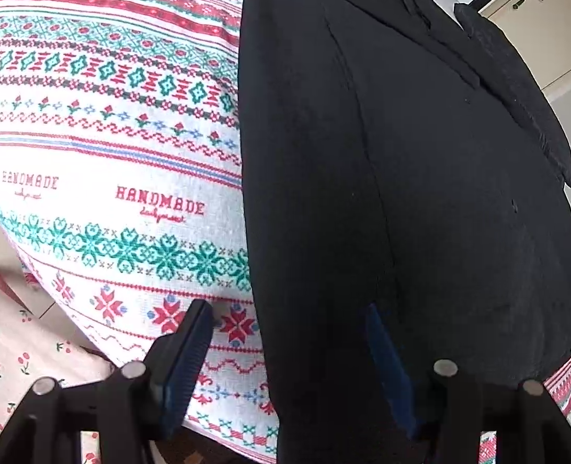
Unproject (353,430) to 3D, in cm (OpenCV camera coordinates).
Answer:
(3.1, 9.0, 12.5)

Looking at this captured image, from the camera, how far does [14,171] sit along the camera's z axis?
0.109 meters

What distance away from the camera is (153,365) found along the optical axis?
78 millimetres

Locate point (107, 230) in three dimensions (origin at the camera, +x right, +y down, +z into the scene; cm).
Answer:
(-7.6, 0.0, 12.2)

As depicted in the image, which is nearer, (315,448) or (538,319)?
(315,448)

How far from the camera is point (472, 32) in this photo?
0.667m

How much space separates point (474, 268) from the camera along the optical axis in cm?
20.8

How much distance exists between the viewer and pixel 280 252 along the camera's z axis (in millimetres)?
144

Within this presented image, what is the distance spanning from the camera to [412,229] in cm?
19.2

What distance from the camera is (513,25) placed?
1.786 meters

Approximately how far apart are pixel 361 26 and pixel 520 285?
28.5cm

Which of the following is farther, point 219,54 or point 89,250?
point 219,54

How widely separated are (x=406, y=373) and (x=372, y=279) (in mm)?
86

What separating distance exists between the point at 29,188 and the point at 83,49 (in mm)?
85

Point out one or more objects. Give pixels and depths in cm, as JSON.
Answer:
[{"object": "bedspread", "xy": [102, 106], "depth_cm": 13.2}]

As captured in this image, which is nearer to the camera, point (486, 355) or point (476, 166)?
point (486, 355)

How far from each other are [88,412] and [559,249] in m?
0.532

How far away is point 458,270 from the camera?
19.9 centimetres
